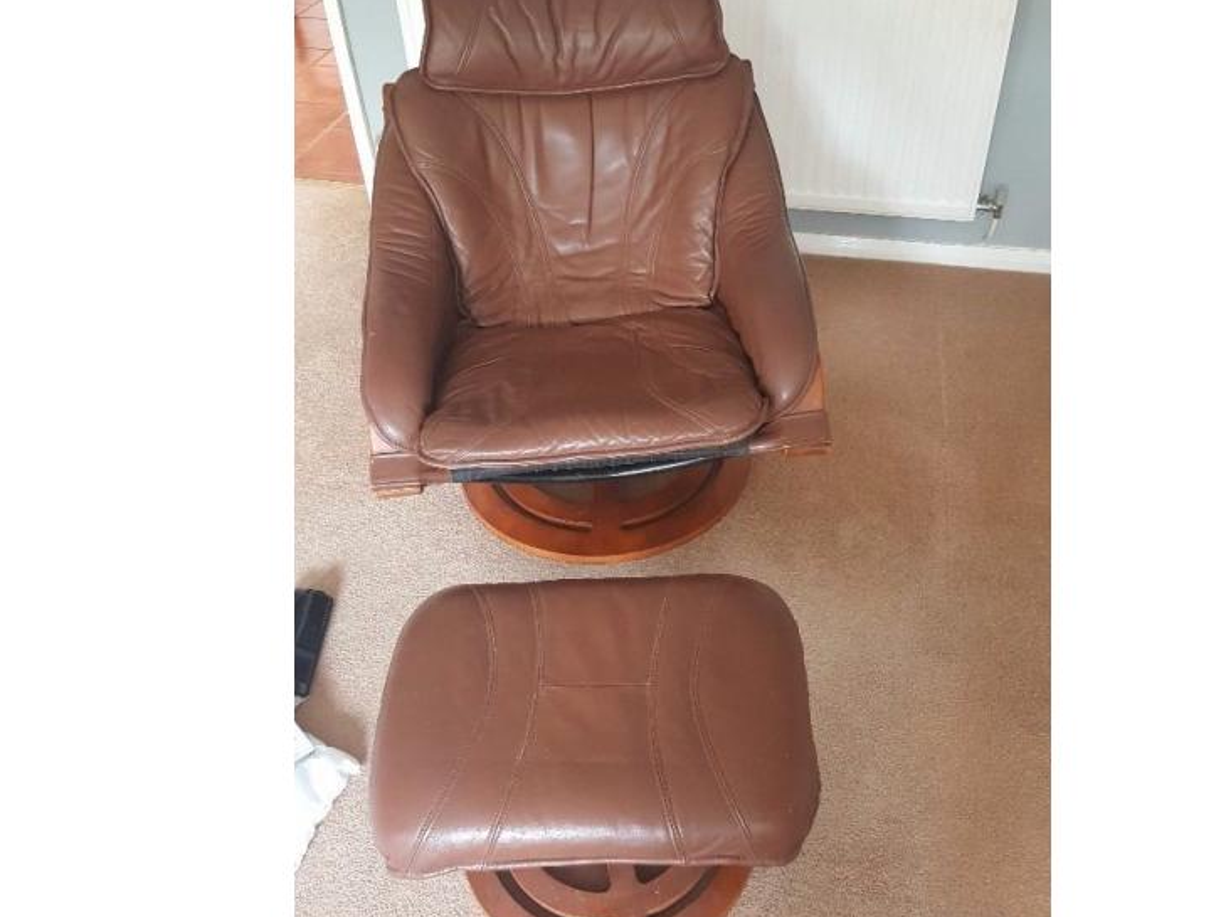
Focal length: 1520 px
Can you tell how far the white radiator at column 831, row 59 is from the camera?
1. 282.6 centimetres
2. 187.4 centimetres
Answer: 1.
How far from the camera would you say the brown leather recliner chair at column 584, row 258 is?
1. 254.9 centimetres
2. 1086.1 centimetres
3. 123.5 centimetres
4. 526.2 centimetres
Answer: 1.
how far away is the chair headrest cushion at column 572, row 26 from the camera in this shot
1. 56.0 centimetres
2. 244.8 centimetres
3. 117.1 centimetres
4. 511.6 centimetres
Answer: 2.
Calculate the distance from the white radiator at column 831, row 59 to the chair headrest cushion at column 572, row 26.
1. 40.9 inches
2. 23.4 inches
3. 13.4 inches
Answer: 2.
